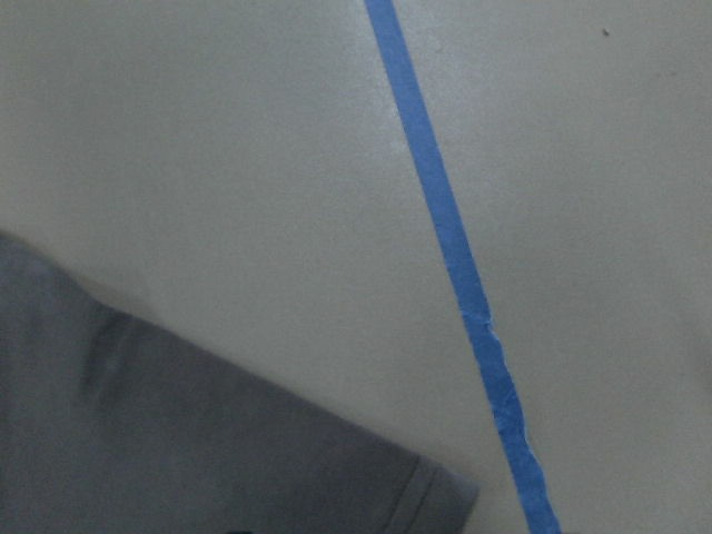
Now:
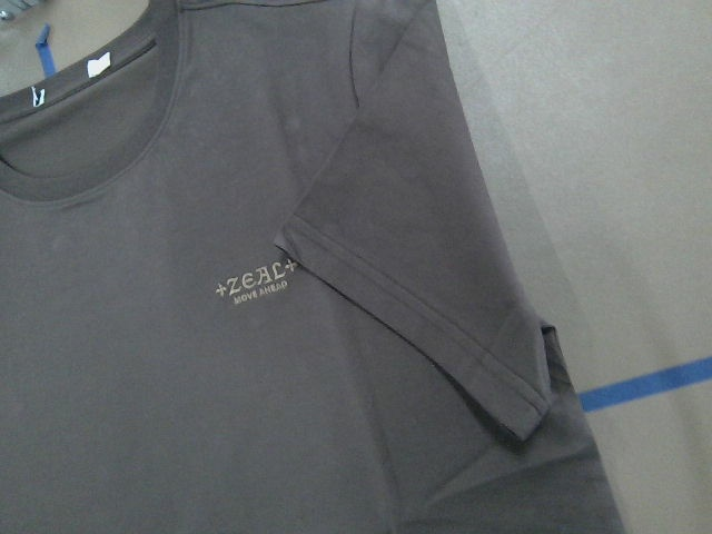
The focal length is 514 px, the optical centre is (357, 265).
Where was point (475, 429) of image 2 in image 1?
out of view
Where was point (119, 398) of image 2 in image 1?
out of view
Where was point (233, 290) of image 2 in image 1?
out of view
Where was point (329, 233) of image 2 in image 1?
out of view
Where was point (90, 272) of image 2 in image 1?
out of view
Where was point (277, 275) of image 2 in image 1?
out of view
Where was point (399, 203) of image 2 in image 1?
out of view
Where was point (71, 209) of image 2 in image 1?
out of view
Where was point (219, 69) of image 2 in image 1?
out of view
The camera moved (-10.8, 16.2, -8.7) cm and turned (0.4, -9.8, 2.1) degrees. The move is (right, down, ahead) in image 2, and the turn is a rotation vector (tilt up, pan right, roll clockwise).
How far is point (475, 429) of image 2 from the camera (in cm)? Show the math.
In image 1: out of view, so can't triangulate
Depth by eye ≈ 26.3 cm
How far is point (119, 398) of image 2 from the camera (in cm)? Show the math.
In image 1: out of view, so can't triangulate
Depth by eye ≈ 32.2 cm
